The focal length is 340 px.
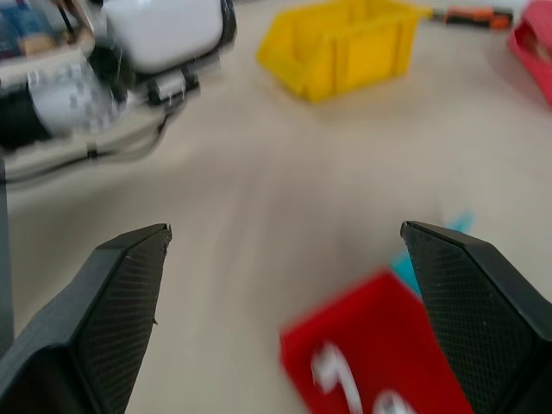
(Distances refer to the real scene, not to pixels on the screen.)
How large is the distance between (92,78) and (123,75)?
3.0 centimetres

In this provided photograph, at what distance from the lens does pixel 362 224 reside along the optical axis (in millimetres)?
274

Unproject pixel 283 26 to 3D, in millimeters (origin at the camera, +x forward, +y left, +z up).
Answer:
(440, -18, 233)

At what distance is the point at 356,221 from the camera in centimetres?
27.7

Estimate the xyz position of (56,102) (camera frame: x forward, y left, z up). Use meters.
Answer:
(0.260, 0.164, 0.080)

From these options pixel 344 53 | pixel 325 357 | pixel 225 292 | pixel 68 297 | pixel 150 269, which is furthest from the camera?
pixel 344 53

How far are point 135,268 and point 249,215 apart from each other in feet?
0.713

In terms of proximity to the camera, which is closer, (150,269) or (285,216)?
(150,269)

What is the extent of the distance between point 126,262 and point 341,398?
150mm

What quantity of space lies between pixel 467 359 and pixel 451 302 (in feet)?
0.039

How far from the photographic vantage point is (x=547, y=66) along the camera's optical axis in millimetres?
390

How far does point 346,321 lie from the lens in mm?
198

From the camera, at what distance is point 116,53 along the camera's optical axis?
232 mm

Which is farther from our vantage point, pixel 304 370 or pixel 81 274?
pixel 304 370

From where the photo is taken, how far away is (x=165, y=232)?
0.099 m

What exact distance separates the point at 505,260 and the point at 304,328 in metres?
0.126

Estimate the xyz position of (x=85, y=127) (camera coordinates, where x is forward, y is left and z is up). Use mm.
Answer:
(275, 150, 64)

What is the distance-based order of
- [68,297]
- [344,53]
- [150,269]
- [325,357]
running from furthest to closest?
[344,53] > [325,357] > [150,269] > [68,297]

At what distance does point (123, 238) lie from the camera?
3.24 inches

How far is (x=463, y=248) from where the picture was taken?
0.239 ft

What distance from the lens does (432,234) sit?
88mm

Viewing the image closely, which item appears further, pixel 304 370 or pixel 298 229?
pixel 298 229

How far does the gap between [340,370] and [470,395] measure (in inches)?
4.59
